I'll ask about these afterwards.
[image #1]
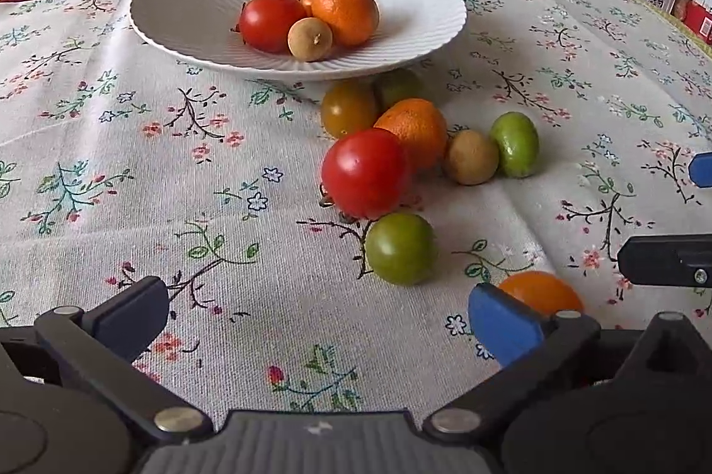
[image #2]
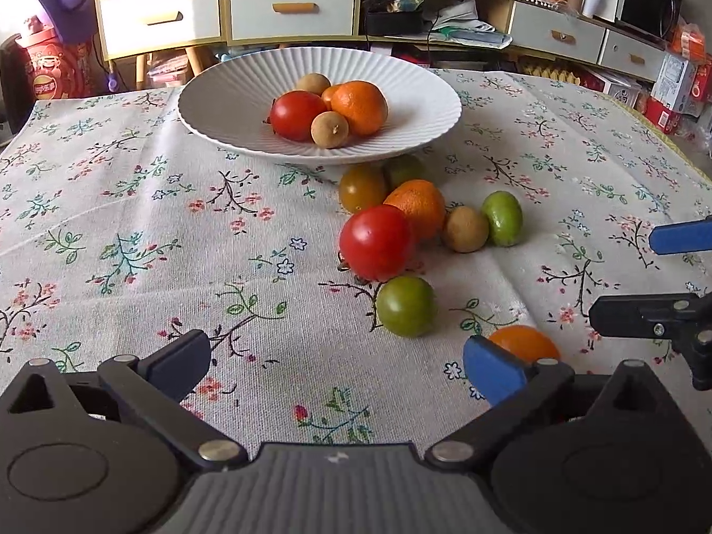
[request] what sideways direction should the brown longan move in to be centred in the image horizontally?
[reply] left
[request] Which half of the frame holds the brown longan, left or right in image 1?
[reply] right
